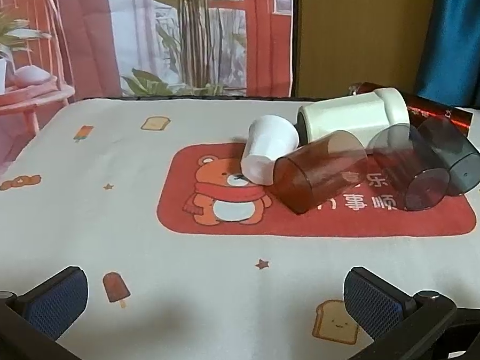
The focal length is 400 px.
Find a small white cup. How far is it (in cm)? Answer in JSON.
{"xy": [268, 148], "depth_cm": 43.9}
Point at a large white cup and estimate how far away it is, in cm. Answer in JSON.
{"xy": [354, 116], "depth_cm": 45.9}
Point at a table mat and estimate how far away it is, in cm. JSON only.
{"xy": [116, 233], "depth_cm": 40.3}
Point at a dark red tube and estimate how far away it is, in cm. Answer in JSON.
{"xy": [435, 109], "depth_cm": 49.1}
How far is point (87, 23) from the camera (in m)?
0.742
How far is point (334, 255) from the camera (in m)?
0.368
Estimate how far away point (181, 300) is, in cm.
33.4
